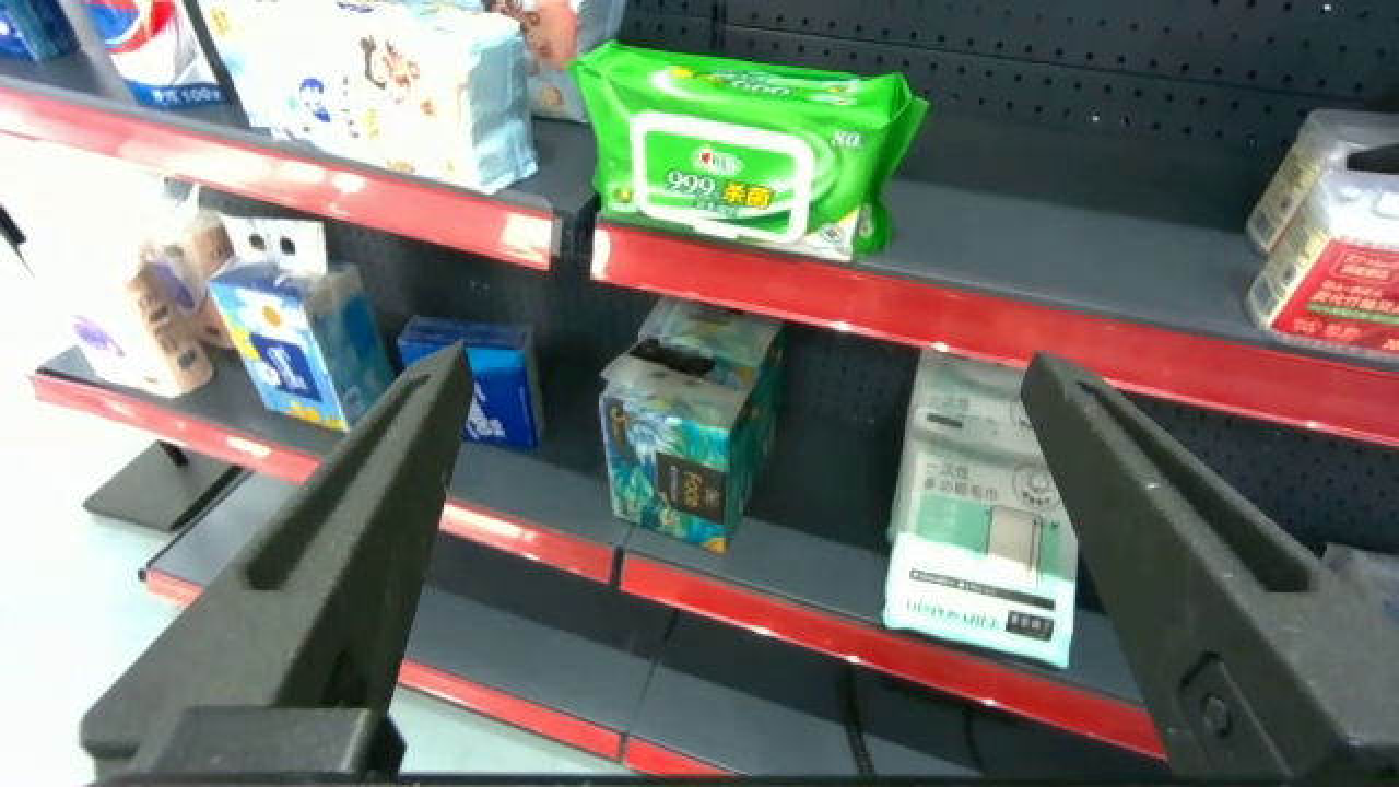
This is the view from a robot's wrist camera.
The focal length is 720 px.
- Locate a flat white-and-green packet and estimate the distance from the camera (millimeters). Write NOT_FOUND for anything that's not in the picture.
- (989, 525), 704mm
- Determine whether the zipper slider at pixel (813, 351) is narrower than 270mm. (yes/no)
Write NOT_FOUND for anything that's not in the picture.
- NOT_FOUND
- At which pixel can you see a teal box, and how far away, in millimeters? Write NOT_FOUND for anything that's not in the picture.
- (698, 416), 644mm
